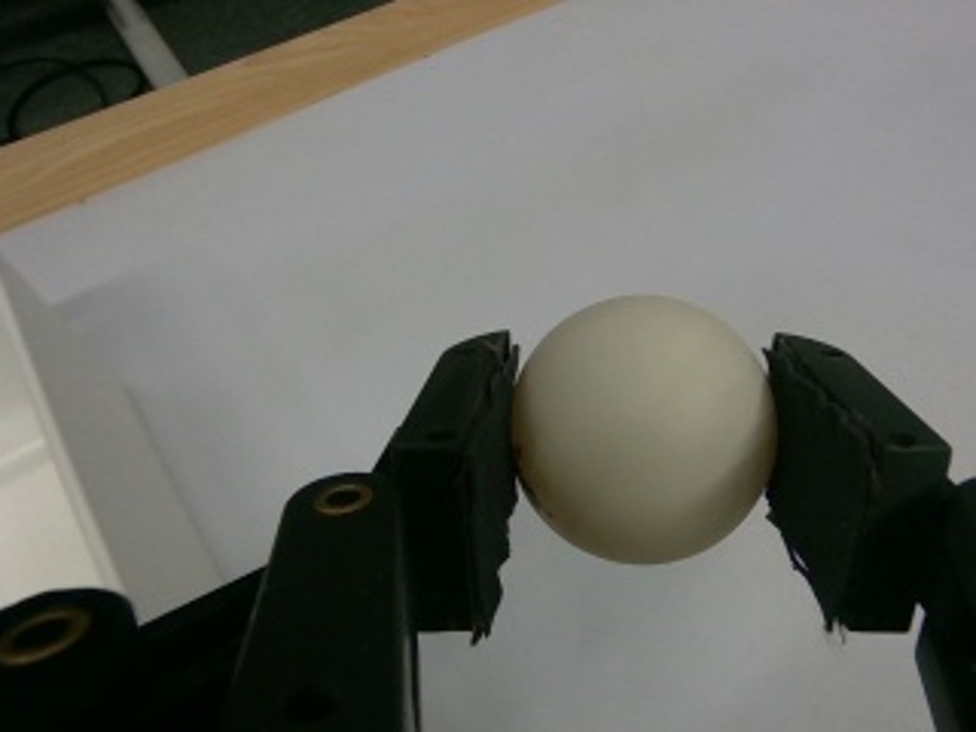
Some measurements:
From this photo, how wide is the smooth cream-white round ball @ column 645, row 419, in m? 0.036 m.
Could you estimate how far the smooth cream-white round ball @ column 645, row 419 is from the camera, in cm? 8.3 cm.
